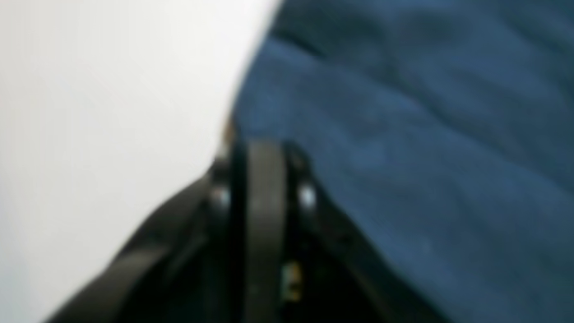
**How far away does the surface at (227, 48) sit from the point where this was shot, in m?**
0.124 meters.

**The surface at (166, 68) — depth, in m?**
0.122 meters.

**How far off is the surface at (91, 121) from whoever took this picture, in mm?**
118 millimeters.

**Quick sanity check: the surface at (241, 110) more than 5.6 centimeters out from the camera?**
Yes.

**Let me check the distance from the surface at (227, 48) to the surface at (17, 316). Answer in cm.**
9.1 centimeters.

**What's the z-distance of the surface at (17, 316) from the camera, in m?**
0.109 meters.

